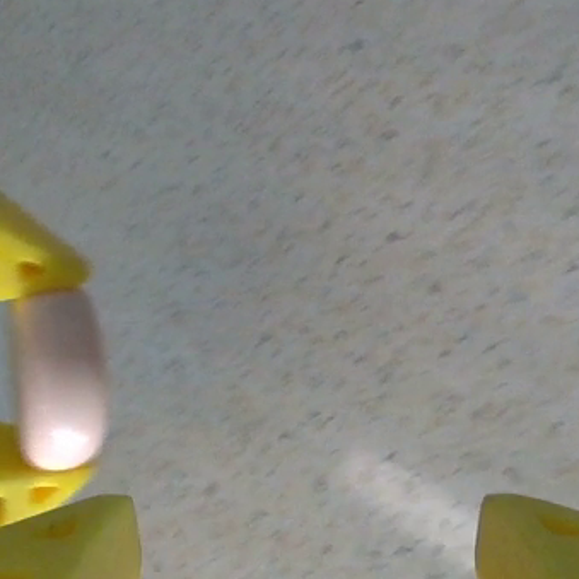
Operator question: is the pink case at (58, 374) to the gripper's left in this view? True or false?
true
how far till the fingertips are even with the pink case
Use mm. A rough figure will do. Say it as you would aloud.
fifty-eight millimetres
